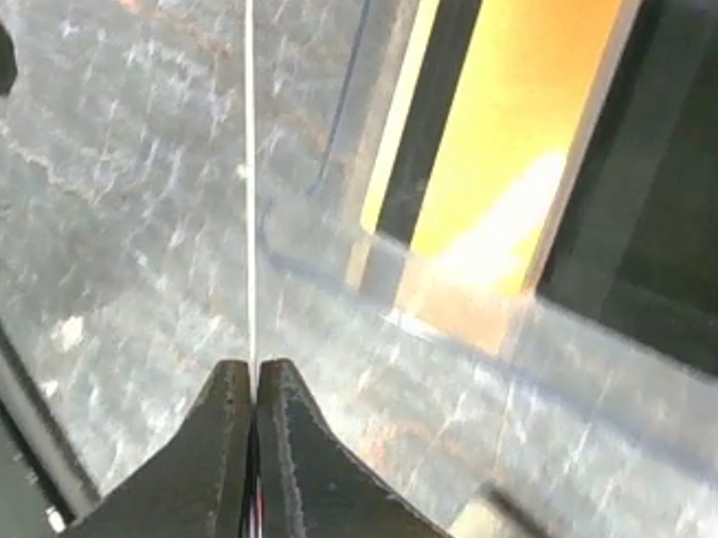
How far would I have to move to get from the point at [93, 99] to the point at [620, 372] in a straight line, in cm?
22.9 centimetres.
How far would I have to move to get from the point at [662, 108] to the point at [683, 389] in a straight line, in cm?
7.4 centimetres.
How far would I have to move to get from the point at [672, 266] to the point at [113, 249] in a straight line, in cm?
22.1 centimetres.
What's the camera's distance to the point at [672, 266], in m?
0.251 metres.
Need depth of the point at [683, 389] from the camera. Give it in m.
0.260 metres.
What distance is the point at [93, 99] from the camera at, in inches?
14.7 inches.
